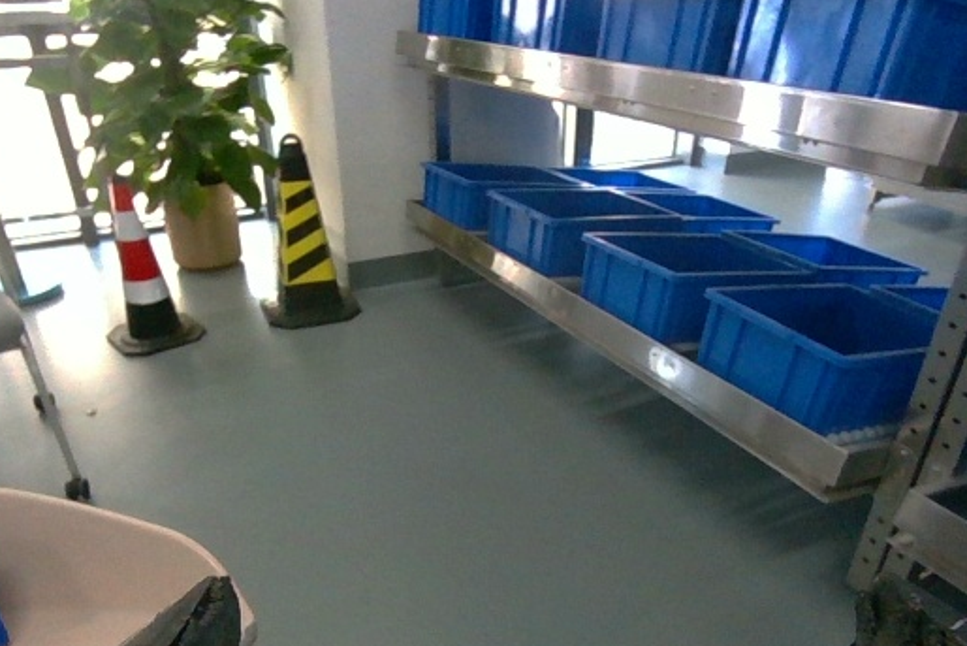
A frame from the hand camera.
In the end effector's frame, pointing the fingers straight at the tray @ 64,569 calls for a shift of 0.16 meters left and 0.11 meters down.
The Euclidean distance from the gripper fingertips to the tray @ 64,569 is 0.23 meters.
